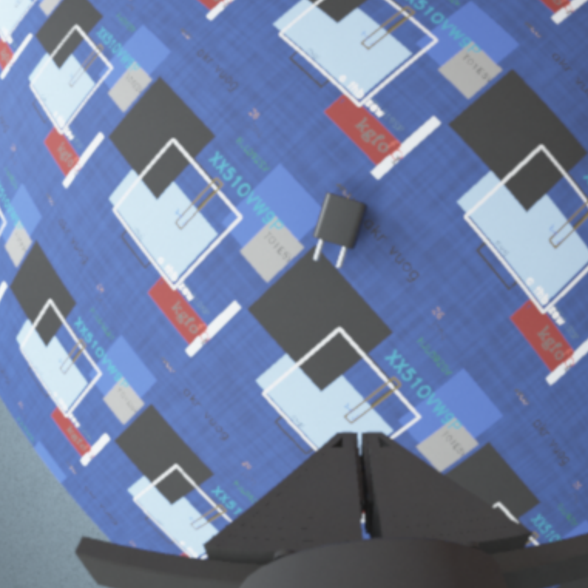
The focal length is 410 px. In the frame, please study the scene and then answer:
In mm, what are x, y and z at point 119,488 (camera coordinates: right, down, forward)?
(-210, 229, 426)

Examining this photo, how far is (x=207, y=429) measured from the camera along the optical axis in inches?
15.08

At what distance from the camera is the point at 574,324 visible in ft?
0.95

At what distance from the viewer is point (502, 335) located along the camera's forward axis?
0.31m

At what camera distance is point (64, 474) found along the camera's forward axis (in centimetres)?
45.0

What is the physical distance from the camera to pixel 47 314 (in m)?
0.42

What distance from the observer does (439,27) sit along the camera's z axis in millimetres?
288

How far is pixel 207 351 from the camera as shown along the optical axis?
0.37m

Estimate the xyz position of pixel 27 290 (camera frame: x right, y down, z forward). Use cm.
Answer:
(-31.9, -0.3, 42.5)

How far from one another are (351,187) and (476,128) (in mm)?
115

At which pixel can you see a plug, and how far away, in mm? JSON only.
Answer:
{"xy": [340, 224], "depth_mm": 304}

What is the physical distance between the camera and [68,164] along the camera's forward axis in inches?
15.37
